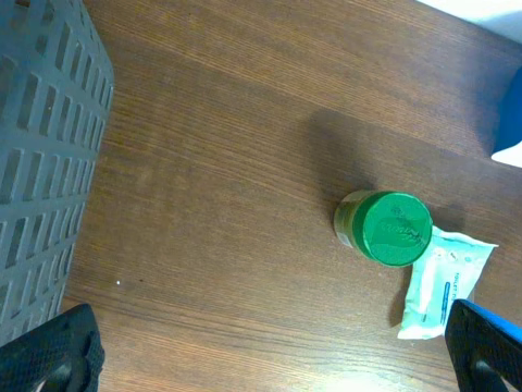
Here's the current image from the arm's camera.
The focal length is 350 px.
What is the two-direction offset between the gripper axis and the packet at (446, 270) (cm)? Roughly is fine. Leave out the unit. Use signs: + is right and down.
19, 17
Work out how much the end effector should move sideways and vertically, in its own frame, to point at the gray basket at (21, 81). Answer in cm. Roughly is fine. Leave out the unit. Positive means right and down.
-12, -5
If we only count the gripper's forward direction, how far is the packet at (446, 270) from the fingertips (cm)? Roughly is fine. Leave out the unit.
24
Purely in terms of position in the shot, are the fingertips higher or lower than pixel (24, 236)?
lower
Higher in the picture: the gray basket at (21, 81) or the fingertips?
the gray basket at (21, 81)
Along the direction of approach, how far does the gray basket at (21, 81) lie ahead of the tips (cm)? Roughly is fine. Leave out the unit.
10
